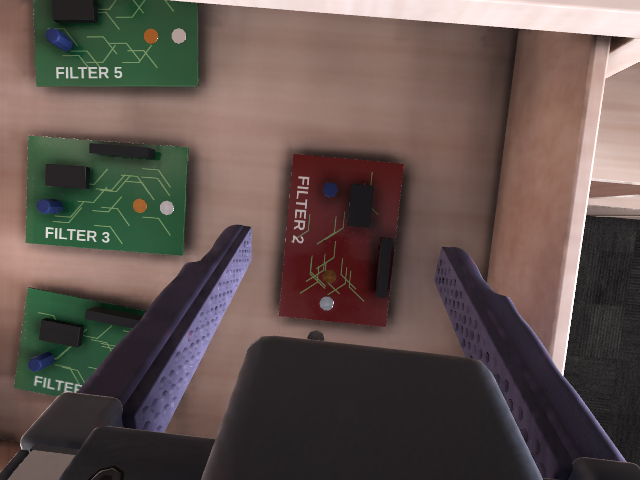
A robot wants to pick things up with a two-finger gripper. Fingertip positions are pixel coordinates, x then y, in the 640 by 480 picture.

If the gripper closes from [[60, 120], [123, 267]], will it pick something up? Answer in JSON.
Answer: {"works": true}

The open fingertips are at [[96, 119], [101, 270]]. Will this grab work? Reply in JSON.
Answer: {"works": true}

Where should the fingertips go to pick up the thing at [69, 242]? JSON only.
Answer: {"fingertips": [[107, 269], [113, 122]]}

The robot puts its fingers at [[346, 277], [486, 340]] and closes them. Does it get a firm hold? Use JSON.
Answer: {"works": false, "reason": "blocked"}

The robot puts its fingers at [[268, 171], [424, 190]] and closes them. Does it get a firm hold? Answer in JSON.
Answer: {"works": true}

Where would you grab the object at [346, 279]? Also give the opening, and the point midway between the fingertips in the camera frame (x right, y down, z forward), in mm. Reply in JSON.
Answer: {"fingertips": [[267, 233], [413, 248]], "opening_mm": 82, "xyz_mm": [11, 1, 216]}

